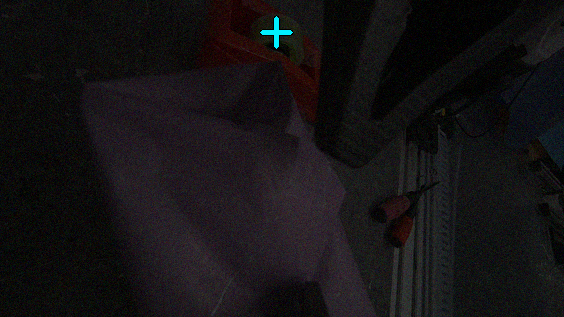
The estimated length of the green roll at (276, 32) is 4.3 cm.
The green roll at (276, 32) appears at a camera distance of 19.7 cm.
